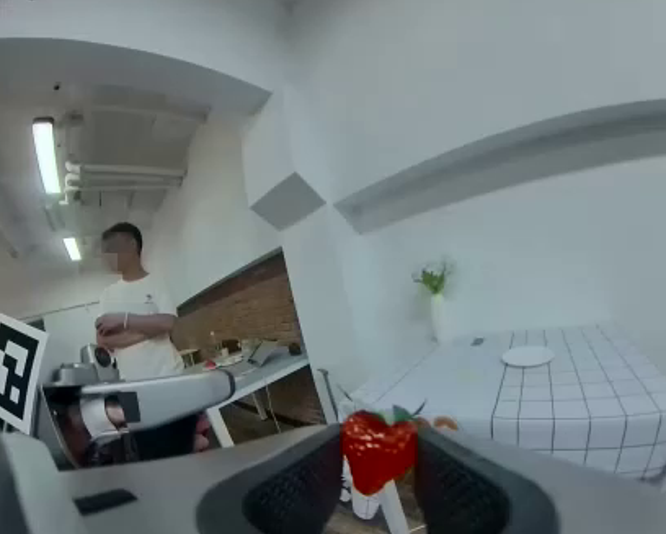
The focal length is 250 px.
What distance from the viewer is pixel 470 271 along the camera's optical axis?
906 millimetres

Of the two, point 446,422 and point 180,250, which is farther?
point 180,250

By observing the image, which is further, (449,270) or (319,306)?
(319,306)

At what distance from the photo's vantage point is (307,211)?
49.26 inches

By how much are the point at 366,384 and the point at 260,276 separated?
1.511 m

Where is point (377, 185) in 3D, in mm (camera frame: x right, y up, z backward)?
(186, 358, -1048)

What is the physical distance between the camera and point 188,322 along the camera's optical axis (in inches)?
138.17

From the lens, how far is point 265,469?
6.4 centimetres

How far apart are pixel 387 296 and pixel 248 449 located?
115.4cm

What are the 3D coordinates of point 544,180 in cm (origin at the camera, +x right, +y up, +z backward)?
(75.1, 35.1, -69.2)

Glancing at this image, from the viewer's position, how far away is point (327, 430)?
9.3 cm

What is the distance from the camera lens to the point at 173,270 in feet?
10.772

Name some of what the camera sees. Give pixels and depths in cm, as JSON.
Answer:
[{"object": "strawberry", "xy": [379, 449], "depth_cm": 8.3}, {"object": "bench", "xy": [591, 394], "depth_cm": 28.2}, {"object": "plate", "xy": [526, 358], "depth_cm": 52.7}]

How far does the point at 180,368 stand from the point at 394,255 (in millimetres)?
1297

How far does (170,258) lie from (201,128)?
1.848 m

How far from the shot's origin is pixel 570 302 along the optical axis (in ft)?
2.092

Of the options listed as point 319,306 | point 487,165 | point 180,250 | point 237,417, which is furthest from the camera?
point 180,250

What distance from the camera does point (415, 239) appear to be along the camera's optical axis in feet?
3.519
